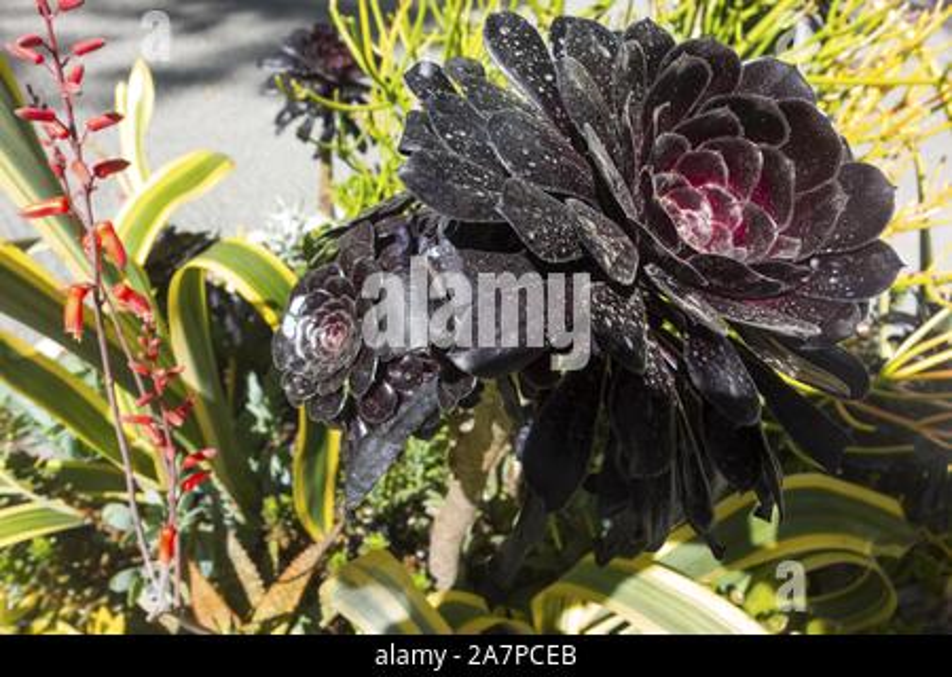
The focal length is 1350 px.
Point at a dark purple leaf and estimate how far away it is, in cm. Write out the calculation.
Location: (563, 438)
Endpoints: (546, 508), (584, 369)
Apparent size = sqrt((584 - 546)^2 + (508 - 369)^2) = 144 px
True size: about 6.0 cm
Depth = focal length * true size / apparent size = 1350 * 6.0 / 144 = 56.2 cm
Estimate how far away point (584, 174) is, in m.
0.545
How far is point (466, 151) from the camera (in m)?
0.547
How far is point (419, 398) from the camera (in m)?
0.602
